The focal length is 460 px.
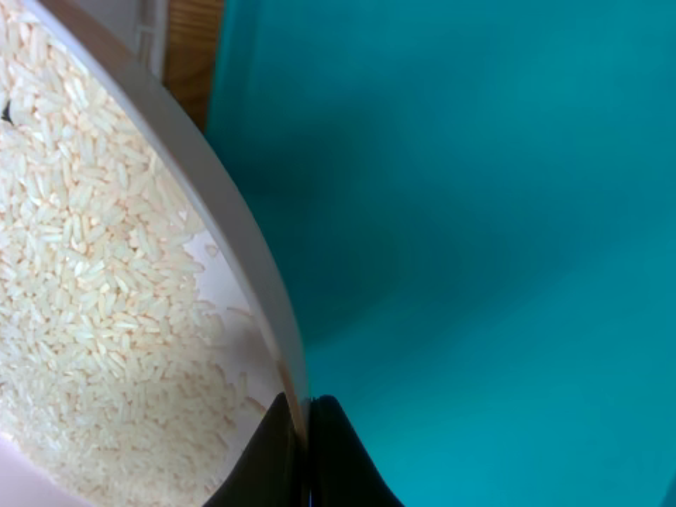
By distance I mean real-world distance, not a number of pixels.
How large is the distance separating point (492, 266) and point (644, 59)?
0.381 feet

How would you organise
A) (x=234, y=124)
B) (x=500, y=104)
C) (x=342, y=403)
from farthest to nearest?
(x=342, y=403) → (x=234, y=124) → (x=500, y=104)

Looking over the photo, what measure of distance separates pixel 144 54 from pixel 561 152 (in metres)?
0.234

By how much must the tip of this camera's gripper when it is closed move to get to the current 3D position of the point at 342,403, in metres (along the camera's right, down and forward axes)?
(0.010, 0.059, 0.188)

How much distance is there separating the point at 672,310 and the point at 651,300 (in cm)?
1.1

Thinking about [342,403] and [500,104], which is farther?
[342,403]

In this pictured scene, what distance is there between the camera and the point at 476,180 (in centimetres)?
24.2

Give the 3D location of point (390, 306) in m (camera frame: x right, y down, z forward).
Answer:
(0.030, 0.030, 0.265)

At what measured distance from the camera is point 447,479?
0.280 m

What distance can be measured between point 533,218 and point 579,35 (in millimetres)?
87

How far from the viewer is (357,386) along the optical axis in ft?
0.915

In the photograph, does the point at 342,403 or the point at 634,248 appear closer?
the point at 634,248

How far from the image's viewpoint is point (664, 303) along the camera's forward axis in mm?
236

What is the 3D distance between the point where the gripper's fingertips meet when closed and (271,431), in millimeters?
22

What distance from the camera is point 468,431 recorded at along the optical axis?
0.889ft

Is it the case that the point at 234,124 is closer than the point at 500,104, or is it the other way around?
the point at 500,104

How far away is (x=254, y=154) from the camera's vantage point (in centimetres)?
26.2

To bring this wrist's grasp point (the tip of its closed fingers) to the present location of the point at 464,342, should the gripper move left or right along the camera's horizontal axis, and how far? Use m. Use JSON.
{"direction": "right", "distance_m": 0.077}

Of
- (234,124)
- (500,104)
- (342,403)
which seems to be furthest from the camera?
(342,403)

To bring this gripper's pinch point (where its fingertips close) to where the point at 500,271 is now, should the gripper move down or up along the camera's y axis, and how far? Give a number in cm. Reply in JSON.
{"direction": "up", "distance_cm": 2.5}

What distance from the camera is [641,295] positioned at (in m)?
0.238

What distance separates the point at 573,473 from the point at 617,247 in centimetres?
13.0

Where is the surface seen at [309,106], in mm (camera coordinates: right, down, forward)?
(-16, -81, 251)

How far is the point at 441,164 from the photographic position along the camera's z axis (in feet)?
0.798

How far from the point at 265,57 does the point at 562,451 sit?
274mm

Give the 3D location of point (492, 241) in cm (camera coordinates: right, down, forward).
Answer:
(8.1, -0.6, 24.6)

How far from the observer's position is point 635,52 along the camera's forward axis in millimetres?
217
